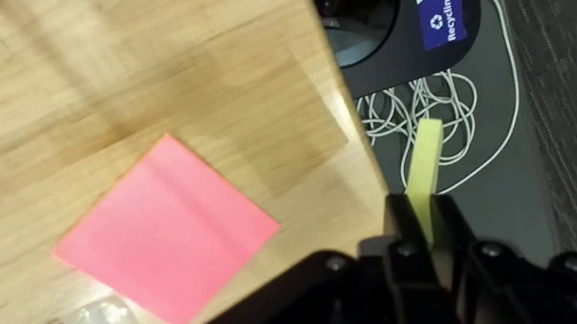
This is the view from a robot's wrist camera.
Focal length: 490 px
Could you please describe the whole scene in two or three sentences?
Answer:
A pink square, which looks like paper, lies on a light wooden surface, with a black gripper and a slim yellow-green piece near the lower right. Beyond the edge of the surface there is a dark bin-like object with a recycling label. A white cable lies in loose loops below it.
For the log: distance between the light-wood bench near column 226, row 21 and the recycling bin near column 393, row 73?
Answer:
about 56.2 centimeters
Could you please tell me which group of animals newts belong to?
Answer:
Amphibians.
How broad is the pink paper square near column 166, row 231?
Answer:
about 7.8 centimeters
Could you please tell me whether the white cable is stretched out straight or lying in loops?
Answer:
Much of the white cable is lying in loose, tangled loops.
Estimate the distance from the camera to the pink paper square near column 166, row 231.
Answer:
about 24.3 centimeters
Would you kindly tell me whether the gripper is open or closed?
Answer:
The gripper looks closed around a slim yellow-green piece.
